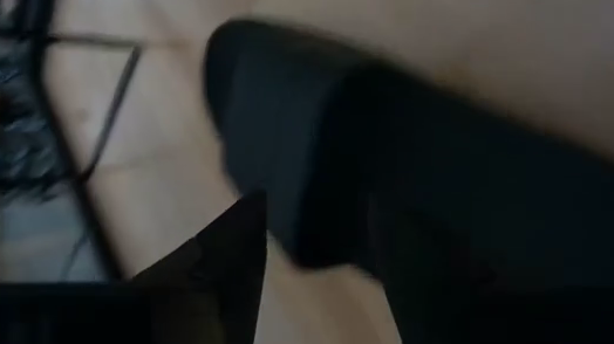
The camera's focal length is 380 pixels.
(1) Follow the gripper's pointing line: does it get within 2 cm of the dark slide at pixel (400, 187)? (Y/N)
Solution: N
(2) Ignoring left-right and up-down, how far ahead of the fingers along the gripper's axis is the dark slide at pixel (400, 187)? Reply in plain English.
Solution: The approach depth from the fingertips to the dark slide at pixel (400, 187) is about 4.7 cm.
